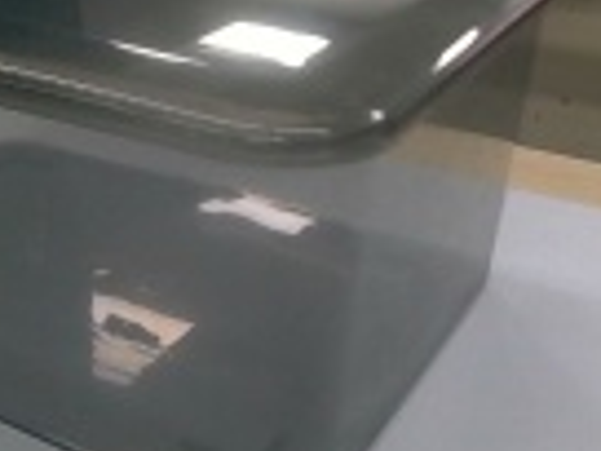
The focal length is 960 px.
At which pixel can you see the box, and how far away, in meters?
[90,232], 0.209 meters

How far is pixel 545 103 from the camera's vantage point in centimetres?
152.7

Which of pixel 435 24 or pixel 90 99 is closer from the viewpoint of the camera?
pixel 90 99

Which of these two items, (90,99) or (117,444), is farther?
(117,444)

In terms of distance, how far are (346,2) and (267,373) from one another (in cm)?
9.8

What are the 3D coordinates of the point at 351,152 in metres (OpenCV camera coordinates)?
(0.009, -0.014, 0.189)

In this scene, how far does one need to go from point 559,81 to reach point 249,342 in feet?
4.516

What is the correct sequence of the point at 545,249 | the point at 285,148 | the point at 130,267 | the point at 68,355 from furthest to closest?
the point at 545,249 → the point at 68,355 → the point at 130,267 → the point at 285,148

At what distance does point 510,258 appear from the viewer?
13.95 inches

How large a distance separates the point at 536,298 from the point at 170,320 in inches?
6.30

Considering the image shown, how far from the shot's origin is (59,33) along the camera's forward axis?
21.4 cm

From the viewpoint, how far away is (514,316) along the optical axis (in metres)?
0.320

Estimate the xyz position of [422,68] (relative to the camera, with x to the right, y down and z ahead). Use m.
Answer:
(0.025, -0.034, 0.218)

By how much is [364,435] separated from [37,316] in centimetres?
8.7

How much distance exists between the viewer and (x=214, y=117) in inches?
7.29

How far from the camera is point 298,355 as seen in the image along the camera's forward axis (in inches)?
8.21

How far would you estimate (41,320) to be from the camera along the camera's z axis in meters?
0.228

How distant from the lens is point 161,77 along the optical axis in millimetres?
194
